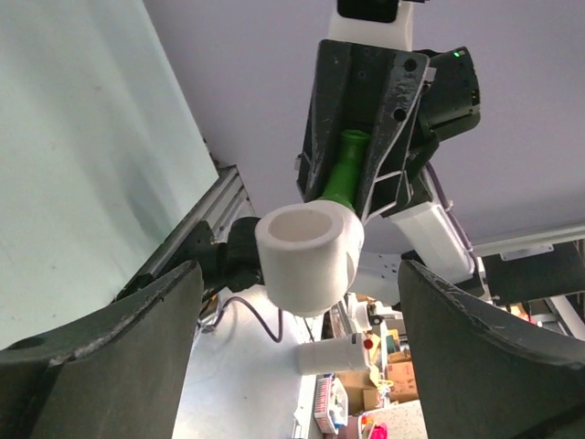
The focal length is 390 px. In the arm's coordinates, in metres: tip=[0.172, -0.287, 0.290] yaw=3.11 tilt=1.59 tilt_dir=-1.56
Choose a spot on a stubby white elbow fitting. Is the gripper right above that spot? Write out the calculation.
Stubby white elbow fitting: pixel (310, 233)
Going straight down, the gripper lands at: (299, 267)
Error right in the picture: about -0.003 m
Error up in the picture: about 0.012 m
Picture right, in the arm's axes = (cos(yaw), sin(yaw)) = (cos(3.11), sin(3.11)) = (-1.000, 0.032)
Picture up, in the arm's axes = (-sin(yaw), cos(yaw)) = (-0.032, -1.000)
Move = error right * picture right + error up * picture up = -0.003 * (-1.000, 0.032) + 0.012 * (-0.032, -1.000) = (0.003, -0.012) m
Target = tip + move = (0.172, -0.287) + (0.003, -0.012) = (0.175, -0.299) m
Distance to move = sqrt(0.003^2 + (-0.012)^2) = 0.012 m
Lined up (within 0.02 m)? 0.012 < 0.02, so yes
